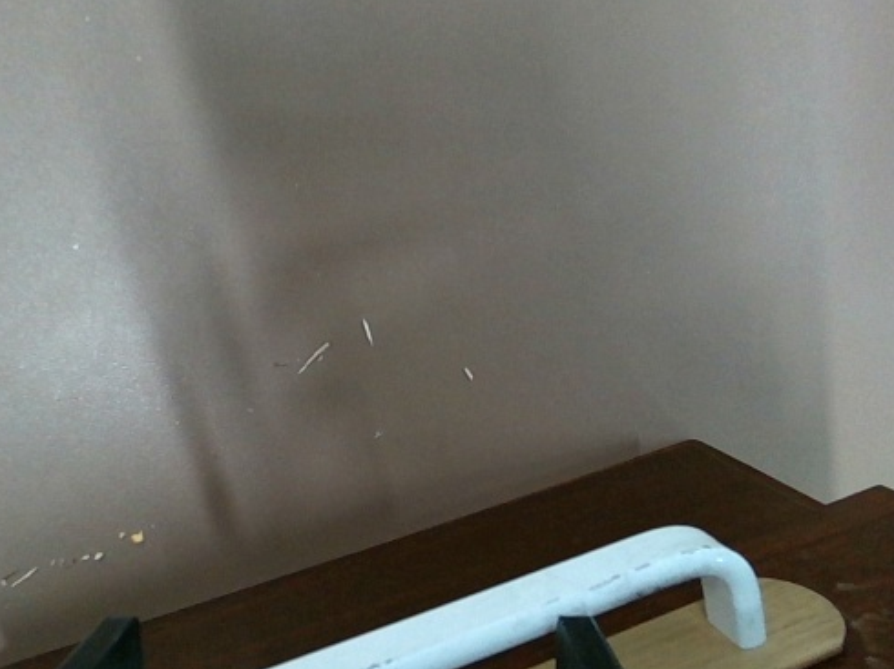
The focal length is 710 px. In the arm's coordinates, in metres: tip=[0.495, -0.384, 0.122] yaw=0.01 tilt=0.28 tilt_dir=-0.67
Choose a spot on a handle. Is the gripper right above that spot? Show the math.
Handle: pixel (440, 646)
Spot straight below the gripper: (348, 635)
Offset right in the image ≈ 0.020 m
Offset up in the image ≈ 0.000 m
Image right, in the arm's axes = (cos(yaw), sin(yaw)) = (cos(0.01), sin(0.01)) = (1.000, 0.010)
Image up, in the arm's axes = (-sin(yaw), cos(yaw)) = (-0.010, 1.000)
Move = offset right × image right + offset up × image up = 0.020 × (1.000, 0.010) + 0.000 × (-0.010, 1.000) = (0.020, 0.000) m
Goal = tip + move = (0.495, -0.384) + (0.020, 0.000) = (0.515, -0.384) m
Length of the move = √(0.020² + 0.000²) = 0.02000 m
Lined up (within 0.02 m)? 0.02000 ≥ 0.02, so no
